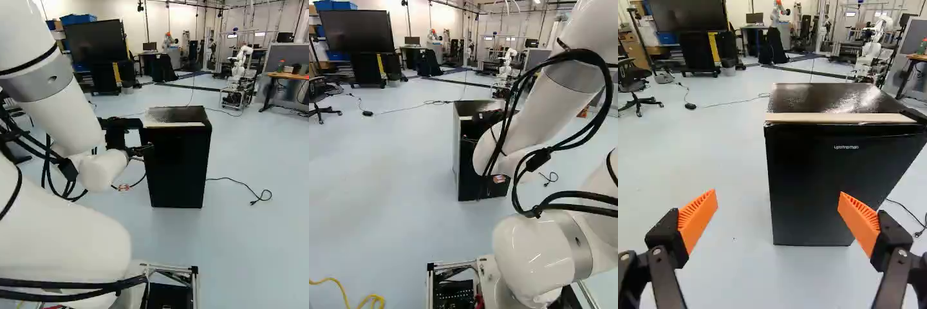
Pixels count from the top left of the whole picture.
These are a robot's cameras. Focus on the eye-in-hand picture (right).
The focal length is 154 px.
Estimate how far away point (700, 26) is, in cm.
280.0
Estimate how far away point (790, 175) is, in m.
0.532
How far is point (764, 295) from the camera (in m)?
0.733
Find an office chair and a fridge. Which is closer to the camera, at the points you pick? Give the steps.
Office chair: at (634, 87), depth ≈ 195.7 cm
Fridge: at (830, 180), depth ≈ 54.4 cm
Depths: 54.4 < 195.7
Closer to the camera: fridge
